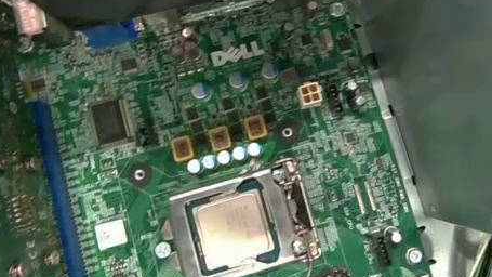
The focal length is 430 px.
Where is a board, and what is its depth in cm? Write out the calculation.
Pixel: (164, 91)
Opposite edges: (72, 209), (385, 127)
Size in pixels = √((385 − 72)² + (209 − 127)²) = 324 px
Actual size ≈ 15.9 cm
Distance from the camera = focal length × actual size ÷ size in pixels = 430 × 15.9 ÷ 324 = 21.1 cm
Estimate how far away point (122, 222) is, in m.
0.20
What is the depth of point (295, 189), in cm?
21.1
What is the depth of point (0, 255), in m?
0.15
